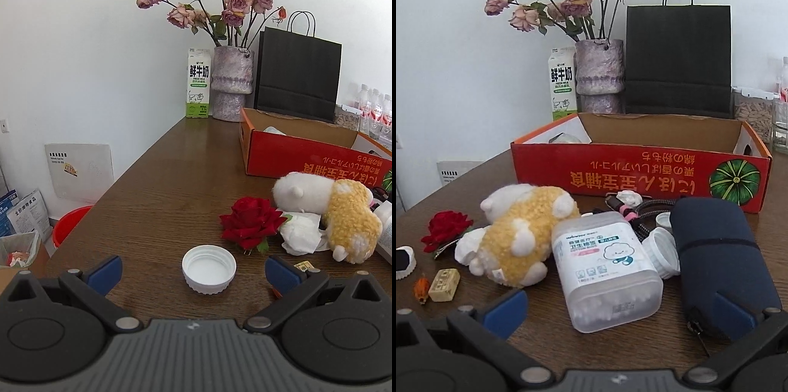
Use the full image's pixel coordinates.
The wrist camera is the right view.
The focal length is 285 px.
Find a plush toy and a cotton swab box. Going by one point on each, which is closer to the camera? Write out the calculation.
Plush toy: pixel (520, 238), depth: about 21.2 cm
Cotton swab box: pixel (608, 269), depth: about 18.3 cm
Compare the depths: 18.3 < 21.2
Answer: cotton swab box
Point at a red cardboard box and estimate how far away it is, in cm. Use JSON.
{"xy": [642, 178], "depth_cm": 33.5}
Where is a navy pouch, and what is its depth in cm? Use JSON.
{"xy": [719, 261], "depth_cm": 19.4}
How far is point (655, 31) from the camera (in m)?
0.566
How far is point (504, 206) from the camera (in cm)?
26.2
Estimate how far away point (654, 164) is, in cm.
32.2
